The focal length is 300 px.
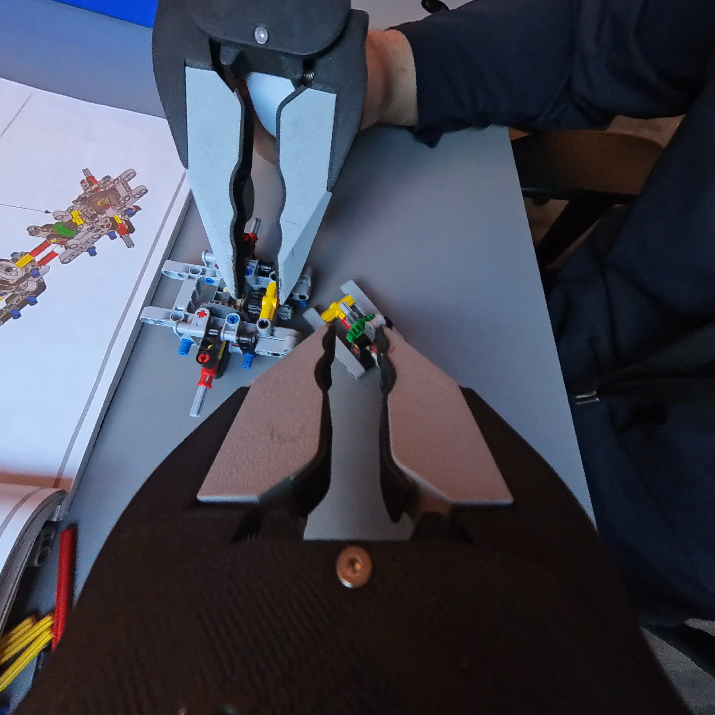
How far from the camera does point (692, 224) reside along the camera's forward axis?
0.176 metres

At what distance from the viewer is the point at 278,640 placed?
1.66 inches

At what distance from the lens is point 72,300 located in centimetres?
17.3

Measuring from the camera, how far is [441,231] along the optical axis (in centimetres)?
24.3

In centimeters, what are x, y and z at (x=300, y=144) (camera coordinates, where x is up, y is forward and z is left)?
(10.2, 14.3, 2.7)

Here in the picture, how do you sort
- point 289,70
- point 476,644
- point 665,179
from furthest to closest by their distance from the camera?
point 665,179
point 289,70
point 476,644

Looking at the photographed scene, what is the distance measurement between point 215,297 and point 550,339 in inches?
9.21

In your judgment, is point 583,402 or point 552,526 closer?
point 552,526

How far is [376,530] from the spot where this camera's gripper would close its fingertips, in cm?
11.0

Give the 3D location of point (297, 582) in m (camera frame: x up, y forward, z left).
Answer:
(-0.036, 0.048, 0.010)

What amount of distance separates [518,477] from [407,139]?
30.9 cm

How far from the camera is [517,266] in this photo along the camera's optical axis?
244mm

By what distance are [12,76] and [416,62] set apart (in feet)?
0.999

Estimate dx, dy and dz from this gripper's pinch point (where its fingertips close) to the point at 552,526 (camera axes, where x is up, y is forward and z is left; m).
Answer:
(-0.048, -0.093, -0.039)

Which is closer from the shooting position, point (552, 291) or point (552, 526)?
point (552, 526)

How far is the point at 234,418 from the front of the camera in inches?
3.29

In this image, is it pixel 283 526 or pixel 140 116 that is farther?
pixel 140 116

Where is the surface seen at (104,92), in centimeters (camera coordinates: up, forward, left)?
(20.5, 23.2, 19.5)

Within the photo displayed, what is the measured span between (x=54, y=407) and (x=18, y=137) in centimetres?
19.6

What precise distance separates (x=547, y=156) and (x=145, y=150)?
0.391m

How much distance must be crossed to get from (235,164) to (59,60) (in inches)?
9.52

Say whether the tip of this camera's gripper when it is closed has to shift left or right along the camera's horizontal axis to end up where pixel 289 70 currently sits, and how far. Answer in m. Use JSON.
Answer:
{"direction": "left", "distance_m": 0.031}

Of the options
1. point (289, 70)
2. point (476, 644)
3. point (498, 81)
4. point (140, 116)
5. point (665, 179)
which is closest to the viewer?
point (476, 644)

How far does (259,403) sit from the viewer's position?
3.50 inches

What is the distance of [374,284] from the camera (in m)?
0.216

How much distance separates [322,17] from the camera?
0.419ft

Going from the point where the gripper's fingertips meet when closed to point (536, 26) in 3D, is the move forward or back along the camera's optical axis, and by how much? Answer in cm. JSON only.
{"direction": "forward", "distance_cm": 9.2}
